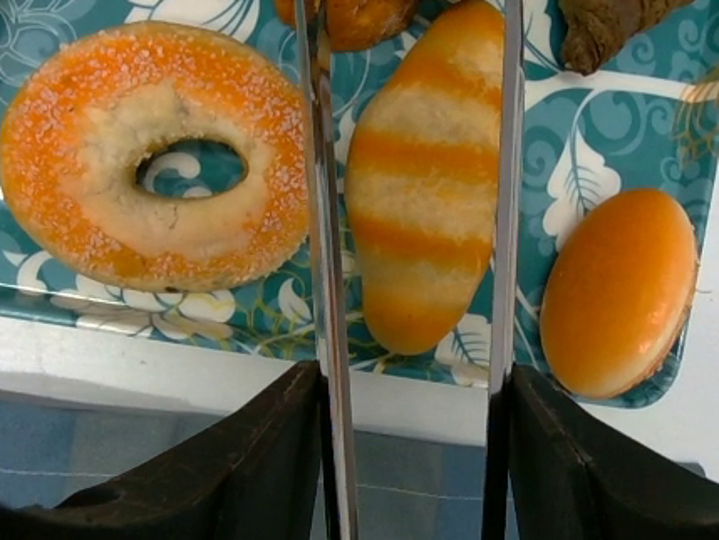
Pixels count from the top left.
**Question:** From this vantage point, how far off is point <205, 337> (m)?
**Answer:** 0.231 m.

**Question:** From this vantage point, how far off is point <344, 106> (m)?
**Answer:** 0.248 m.

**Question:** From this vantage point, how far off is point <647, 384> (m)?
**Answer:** 0.279 m.

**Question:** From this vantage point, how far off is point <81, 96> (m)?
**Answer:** 0.193 m.

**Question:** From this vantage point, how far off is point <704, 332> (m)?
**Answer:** 0.299 m.

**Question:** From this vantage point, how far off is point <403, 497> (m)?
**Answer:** 0.258 m.

